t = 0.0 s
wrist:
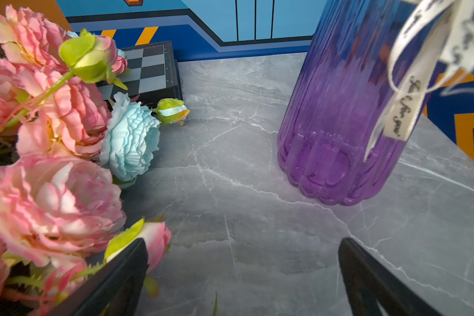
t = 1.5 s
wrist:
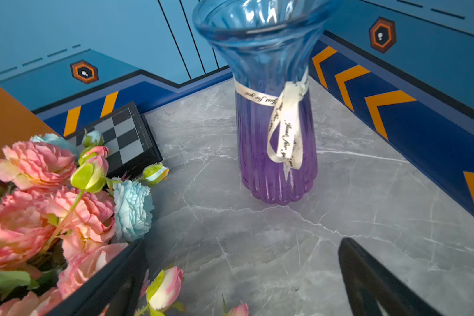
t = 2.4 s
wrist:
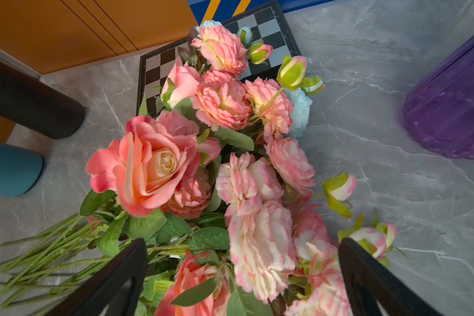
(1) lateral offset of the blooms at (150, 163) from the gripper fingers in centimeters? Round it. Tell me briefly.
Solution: 7 centimeters to the left, approximately.
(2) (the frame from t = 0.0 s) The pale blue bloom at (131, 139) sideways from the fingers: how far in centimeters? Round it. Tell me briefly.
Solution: About 9 centimeters to the left.
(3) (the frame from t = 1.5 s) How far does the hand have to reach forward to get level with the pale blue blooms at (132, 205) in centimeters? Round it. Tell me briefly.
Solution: It's 10 centimeters.
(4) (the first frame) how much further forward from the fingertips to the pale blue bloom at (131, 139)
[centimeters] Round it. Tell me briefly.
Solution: Roughly 8 centimeters.
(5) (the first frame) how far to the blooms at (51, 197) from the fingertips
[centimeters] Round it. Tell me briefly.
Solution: The gap is 11 centimeters.
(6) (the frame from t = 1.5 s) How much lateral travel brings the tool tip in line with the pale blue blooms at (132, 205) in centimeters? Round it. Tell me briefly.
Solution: Probably 13 centimeters to the left.
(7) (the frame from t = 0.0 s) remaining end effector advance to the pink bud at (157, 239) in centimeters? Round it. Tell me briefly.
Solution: 1 centimeter more.
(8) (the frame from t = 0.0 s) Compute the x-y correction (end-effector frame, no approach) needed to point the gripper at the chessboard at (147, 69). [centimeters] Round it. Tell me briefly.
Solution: Shift 15 centimeters to the left and 4 centimeters up.
